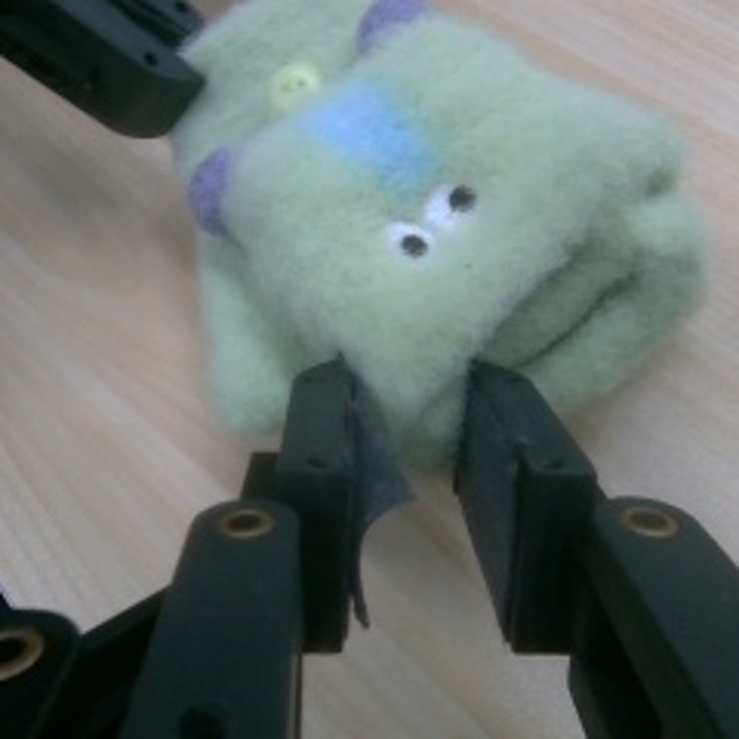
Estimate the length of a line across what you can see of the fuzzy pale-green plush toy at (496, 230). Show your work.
Physical size ≈ 9.0 cm
Edge pixels: (201, 230), (700, 230)
Size in the image = 700 - 201 = 499 px
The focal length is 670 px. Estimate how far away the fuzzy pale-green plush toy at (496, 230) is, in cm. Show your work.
Distance = focal length × physical size / size in the image = 670 × 9.0 / 499 = 12.1 cm
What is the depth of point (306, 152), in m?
0.119
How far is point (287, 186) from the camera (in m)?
0.118
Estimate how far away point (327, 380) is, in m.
0.091
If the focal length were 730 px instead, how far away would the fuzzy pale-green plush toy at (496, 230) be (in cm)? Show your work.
Distance = focal length × physical size / size in the image = 730 × 9.0 / 499 = 13.2 cm
